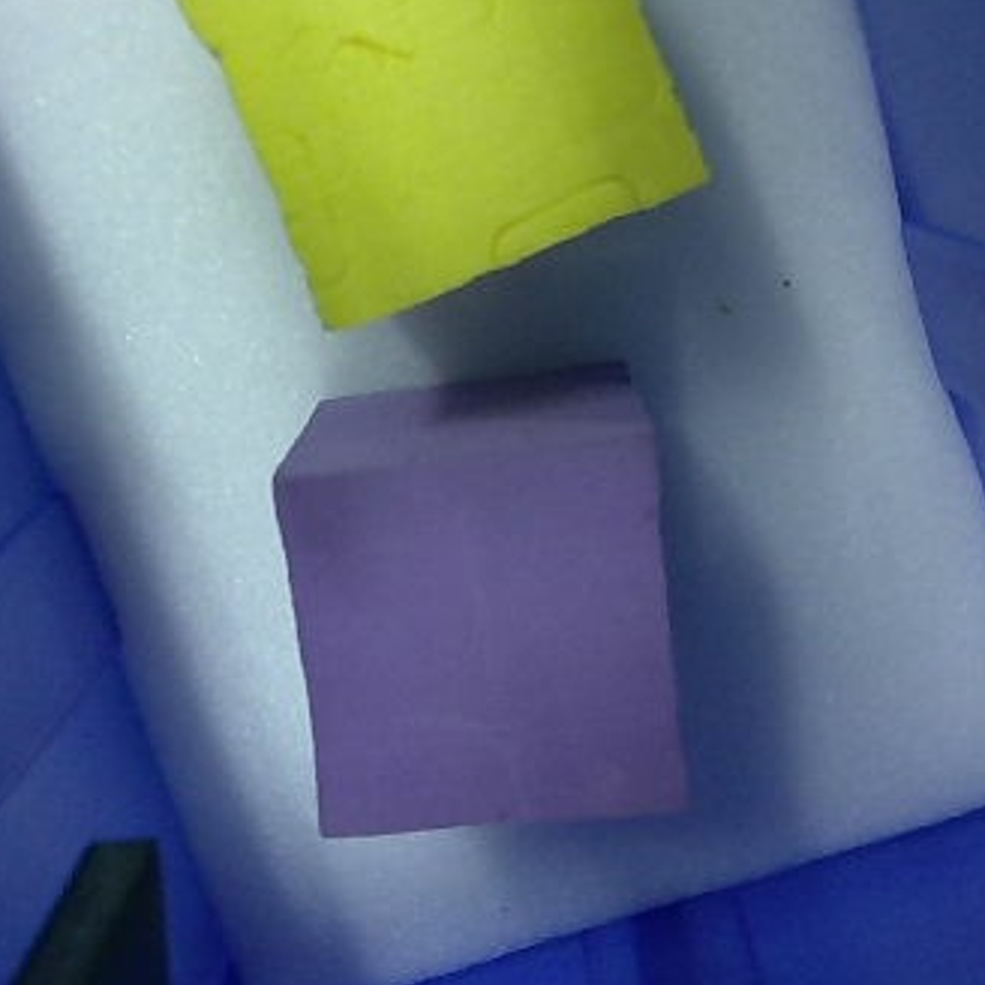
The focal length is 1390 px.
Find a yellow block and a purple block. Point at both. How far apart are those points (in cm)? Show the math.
Yellow block: pixel (451, 88), depth ≈ 19.7 cm
Purple block: pixel (472, 539), depth ≈ 21.1 cm
Offset across the image ≈ 6.6 cm
Depth offset = 21.1 − 19.7 = 1.4 cm
Distance = √(offset across the image² + depth offset²) = √(6.6² + 1.4²) = 6.7 cm
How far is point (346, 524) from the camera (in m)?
0.211
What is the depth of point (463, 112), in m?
0.198
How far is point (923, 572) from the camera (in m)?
0.274
